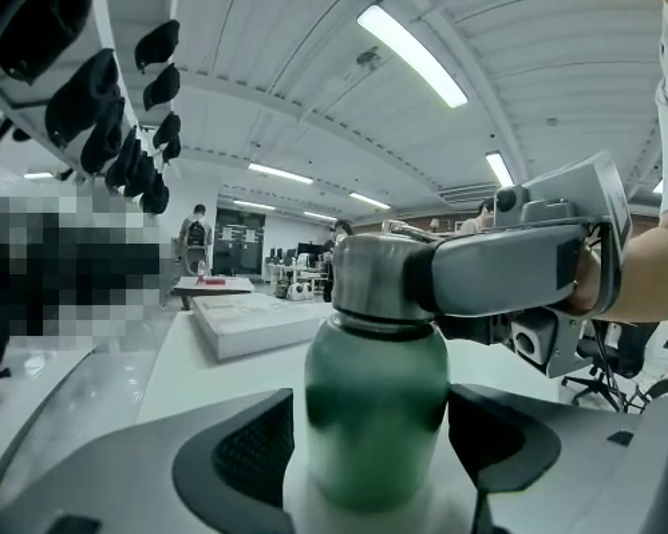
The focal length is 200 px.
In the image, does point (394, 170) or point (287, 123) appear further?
point (394, 170)

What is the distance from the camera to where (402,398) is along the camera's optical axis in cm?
5.3

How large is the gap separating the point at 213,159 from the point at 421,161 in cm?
389.8

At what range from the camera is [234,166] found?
12.608 feet

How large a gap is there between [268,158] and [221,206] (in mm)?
1918

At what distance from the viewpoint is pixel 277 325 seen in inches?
10.93

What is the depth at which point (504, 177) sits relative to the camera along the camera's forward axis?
2289 millimetres

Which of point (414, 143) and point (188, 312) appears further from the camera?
point (414, 143)

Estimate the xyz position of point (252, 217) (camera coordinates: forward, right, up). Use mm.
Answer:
(5122, -2091, 1275)

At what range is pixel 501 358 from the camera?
236 mm

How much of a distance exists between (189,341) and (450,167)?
4.184 metres

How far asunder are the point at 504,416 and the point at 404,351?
0.038 m

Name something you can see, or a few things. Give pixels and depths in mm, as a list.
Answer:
- flat white box (264, 324): 276 mm
- green bottle (379, 404): 53 mm

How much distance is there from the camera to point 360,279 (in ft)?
0.210

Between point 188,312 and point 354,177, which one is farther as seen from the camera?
point 354,177

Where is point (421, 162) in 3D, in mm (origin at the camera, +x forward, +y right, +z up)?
(3278, 1500, 1947)

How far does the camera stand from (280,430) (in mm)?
63

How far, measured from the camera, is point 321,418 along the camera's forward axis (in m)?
0.063
